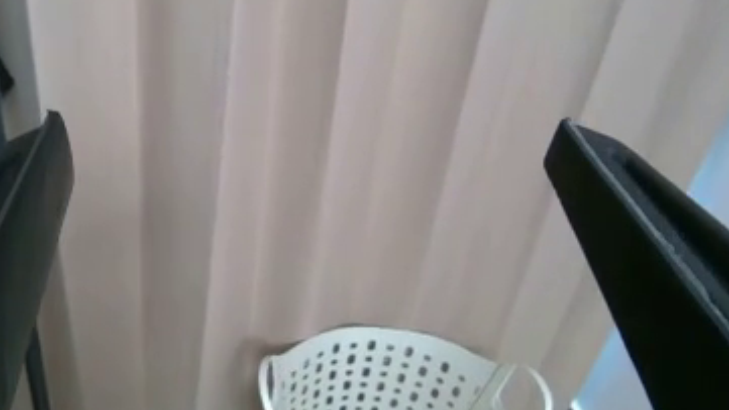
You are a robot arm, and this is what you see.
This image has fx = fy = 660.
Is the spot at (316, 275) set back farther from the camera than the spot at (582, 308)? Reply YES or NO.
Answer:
NO.
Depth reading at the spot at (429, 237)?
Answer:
42.5 inches.
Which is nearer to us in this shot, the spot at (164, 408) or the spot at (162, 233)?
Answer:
The spot at (162, 233).
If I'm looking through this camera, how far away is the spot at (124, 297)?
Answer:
40.4 inches.
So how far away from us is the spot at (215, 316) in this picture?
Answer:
40.9 inches.
